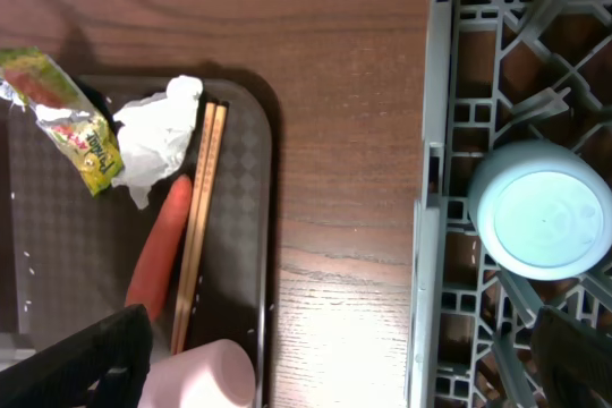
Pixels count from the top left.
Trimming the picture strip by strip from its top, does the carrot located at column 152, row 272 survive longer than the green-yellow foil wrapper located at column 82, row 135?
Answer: Yes.
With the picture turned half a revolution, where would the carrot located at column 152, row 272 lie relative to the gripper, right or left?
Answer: Right.
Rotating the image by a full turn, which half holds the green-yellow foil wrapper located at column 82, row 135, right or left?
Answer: Left.
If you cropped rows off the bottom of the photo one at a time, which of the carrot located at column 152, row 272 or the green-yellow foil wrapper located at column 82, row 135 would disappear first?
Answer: The carrot.
